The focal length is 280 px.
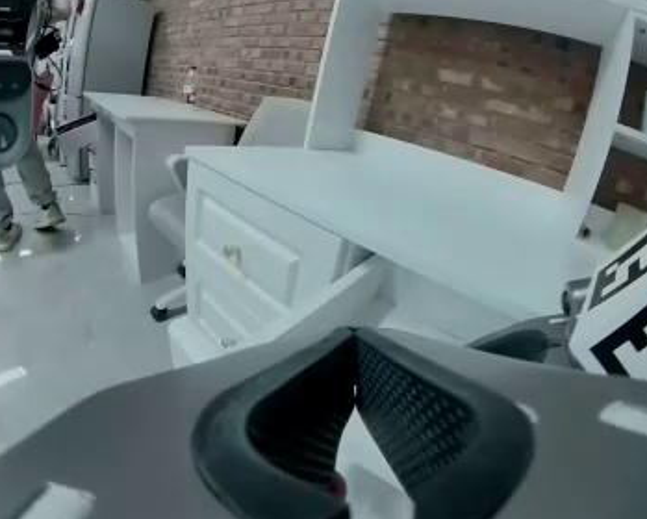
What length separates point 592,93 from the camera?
48.1 centimetres

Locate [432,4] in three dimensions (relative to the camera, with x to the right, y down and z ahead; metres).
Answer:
(0.297, -0.703, 0.536)

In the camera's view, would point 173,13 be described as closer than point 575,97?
No

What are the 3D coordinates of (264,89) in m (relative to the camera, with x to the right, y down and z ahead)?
(-0.307, -0.801, 1.179)

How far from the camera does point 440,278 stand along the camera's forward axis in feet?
0.905

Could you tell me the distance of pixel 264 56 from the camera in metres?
1.117

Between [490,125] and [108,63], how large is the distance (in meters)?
2.580

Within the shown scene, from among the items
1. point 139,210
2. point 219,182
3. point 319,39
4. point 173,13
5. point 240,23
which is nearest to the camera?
point 219,182

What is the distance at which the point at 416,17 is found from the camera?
2.238 feet

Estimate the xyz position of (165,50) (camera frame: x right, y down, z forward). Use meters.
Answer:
(-1.275, -1.514, 1.639)

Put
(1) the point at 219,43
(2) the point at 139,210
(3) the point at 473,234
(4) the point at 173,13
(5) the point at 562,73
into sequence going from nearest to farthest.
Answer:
(3) the point at 473,234
(5) the point at 562,73
(2) the point at 139,210
(1) the point at 219,43
(4) the point at 173,13

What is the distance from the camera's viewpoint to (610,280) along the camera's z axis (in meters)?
0.113

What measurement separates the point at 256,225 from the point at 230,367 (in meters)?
0.369

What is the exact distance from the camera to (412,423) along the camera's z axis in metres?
0.084

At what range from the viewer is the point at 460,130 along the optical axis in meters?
0.754

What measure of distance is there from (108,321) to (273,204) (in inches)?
41.56

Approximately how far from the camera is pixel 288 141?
109.0 cm

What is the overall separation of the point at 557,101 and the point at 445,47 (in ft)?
1.294

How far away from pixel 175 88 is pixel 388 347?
2.268 metres

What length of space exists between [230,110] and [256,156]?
1054mm

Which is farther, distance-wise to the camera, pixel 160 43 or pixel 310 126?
pixel 160 43

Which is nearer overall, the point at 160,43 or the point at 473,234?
the point at 473,234

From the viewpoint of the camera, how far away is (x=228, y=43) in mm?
1230
